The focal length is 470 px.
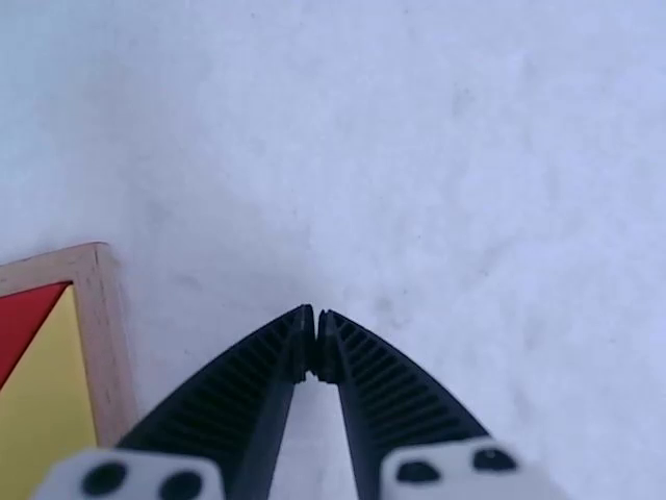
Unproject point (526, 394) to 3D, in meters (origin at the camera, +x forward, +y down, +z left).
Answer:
(0.134, 0.041, -0.052)

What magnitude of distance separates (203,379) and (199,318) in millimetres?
49

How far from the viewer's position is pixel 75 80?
15.7cm

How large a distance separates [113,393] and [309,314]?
63 millimetres

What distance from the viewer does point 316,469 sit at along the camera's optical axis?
137mm

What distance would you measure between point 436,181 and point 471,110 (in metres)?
0.02

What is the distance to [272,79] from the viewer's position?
0.15 meters

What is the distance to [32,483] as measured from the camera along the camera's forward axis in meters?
0.14

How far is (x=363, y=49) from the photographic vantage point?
14.9 cm

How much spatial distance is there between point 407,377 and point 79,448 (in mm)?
103

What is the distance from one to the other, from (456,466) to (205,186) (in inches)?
4.34

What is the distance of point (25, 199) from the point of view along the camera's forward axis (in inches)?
6.06

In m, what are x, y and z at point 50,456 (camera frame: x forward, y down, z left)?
(0.138, 0.061, 0.087)

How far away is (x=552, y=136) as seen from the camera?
0.460 feet

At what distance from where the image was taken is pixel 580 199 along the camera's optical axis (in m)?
0.14

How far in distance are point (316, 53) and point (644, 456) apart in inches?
5.99

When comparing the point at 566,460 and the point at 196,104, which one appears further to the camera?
the point at 196,104

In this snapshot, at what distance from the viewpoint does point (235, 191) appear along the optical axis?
0.485 ft

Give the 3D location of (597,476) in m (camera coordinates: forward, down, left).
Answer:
(0.130, 0.063, -0.070)
